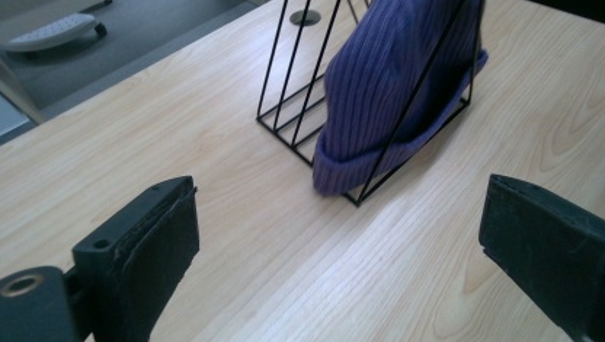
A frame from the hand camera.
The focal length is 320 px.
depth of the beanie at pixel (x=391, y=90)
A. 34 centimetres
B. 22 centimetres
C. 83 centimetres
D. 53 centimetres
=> B
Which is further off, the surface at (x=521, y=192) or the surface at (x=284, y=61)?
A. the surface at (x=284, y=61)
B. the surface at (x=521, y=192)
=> A
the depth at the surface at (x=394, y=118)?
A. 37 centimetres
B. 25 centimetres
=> B
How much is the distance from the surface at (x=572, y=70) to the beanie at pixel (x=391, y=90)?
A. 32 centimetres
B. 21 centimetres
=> A
